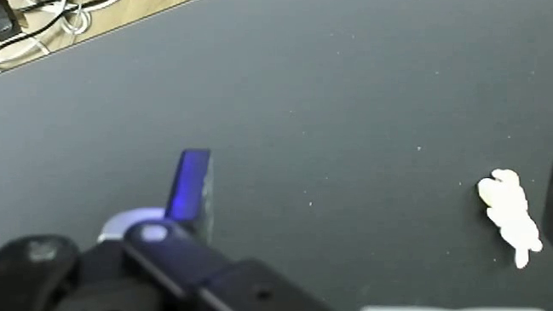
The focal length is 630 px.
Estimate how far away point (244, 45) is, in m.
0.549
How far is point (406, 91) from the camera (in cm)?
59.8
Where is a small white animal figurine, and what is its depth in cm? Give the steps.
Pixel: (502, 192)
Opposite edges: (493, 170), (529, 260)
Apparent size = √((529 - 493)² + (260 - 170)²) = 97 px
Real size ≈ 10.1 cm
Distance from the camera = focal length × real size / apparent size = 630 × 10.1 / 97 = 65.6 cm
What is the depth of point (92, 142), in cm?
52.5
